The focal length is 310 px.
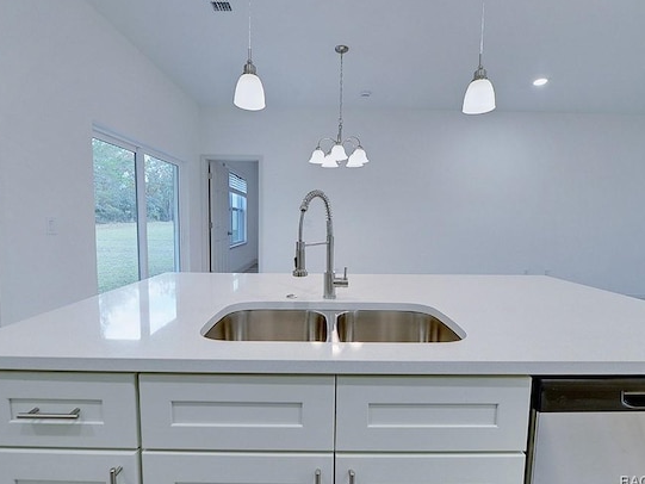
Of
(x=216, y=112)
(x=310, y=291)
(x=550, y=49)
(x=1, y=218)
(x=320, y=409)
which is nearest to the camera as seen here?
(x=320, y=409)

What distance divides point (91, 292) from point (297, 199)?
2720 millimetres

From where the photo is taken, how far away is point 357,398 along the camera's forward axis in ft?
2.40

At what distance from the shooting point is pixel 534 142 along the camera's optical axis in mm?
4379

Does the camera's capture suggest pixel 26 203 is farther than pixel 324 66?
No

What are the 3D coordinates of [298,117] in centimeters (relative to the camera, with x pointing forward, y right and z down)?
(438, -33, -174)

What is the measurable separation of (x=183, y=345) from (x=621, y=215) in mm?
5942

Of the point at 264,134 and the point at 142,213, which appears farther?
the point at 264,134

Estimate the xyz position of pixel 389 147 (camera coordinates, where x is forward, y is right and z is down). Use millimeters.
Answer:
(4428, 948, -1339)

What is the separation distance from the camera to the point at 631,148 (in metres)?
4.38

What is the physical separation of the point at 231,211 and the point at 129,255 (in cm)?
305

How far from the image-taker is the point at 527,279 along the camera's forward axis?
1.69 m

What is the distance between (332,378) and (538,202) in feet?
16.1

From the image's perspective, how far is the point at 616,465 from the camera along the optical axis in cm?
76

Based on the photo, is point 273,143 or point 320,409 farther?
point 273,143

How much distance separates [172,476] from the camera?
2.43ft

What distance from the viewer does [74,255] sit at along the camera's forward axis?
2.16 metres

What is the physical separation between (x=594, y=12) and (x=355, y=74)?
1.93 metres

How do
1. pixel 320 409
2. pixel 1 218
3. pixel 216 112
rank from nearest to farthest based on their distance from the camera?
pixel 320 409
pixel 1 218
pixel 216 112

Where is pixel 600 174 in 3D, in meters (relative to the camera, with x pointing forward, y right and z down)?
(4.40, 3.94, -0.95)

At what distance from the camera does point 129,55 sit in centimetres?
274

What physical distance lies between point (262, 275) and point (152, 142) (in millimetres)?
2312

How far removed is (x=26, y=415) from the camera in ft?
2.37
